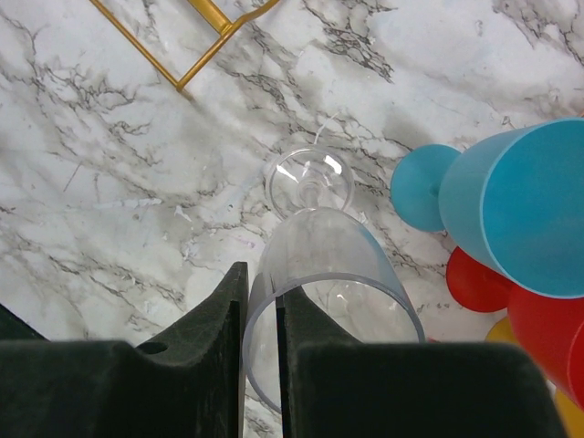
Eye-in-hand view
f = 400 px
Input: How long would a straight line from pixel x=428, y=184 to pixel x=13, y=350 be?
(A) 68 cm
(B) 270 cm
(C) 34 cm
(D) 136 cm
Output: C
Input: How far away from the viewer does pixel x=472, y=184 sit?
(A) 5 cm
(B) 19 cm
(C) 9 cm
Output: B
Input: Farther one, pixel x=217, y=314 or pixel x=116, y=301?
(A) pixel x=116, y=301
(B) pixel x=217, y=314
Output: A
